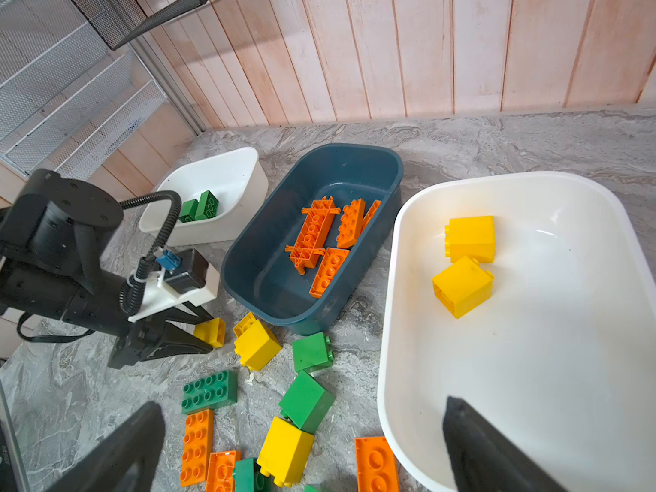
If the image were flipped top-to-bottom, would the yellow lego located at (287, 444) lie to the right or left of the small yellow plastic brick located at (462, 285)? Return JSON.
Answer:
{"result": "left"}
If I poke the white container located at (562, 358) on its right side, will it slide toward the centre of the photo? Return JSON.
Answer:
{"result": "yes"}
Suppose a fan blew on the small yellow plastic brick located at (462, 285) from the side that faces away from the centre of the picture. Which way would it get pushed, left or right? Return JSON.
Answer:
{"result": "left"}
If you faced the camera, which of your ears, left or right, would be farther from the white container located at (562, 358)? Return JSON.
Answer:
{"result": "right"}
